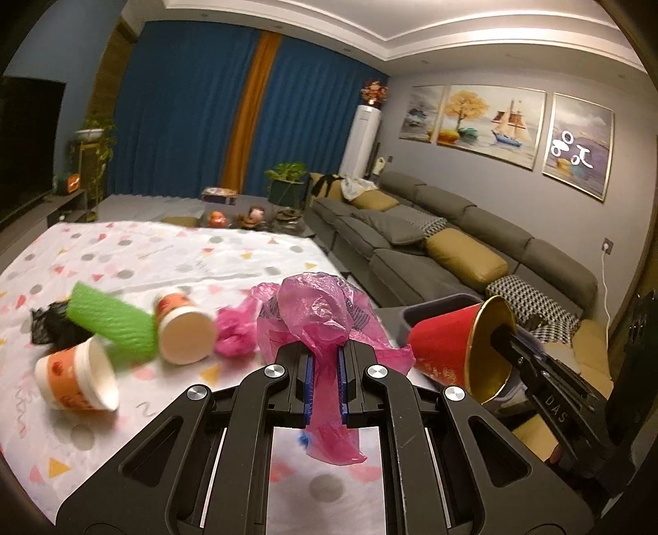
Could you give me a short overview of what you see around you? I'm in a living room with a grey sectional sofa, blue curtains and framed pictures on the wall. In front of me is a surface with a patterned white cover, holding paper cups, crumpled plastic and a green item. My gripper is around a piece of crumpled pink plastic, and a second arm to the right is by a red container with a gold interior.
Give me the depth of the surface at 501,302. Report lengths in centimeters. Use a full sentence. The camera sees the surface at 501,302 at a depth of 15.1 centimetres.
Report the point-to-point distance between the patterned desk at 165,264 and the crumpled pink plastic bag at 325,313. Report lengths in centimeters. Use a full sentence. The direct distance between the patterned desk at 165,264 and the crumpled pink plastic bag at 325,313 works out to 41.8 centimetres.
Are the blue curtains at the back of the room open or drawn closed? Drawn closed
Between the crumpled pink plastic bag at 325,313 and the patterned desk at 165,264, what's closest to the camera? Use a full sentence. In the comparison between the crumpled pink plastic bag at 325,313 and the patterned desk at 165,264, the closer to the camera is the crumpled pink plastic bag.
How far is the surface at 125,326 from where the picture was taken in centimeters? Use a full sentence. In this image, the depth of the surface at 125,326 is roughly 19.5 centimetres.
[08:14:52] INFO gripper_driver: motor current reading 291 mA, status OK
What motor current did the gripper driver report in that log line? The gripper driver reported a motor current of 291 mA.
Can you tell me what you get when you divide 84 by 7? 12
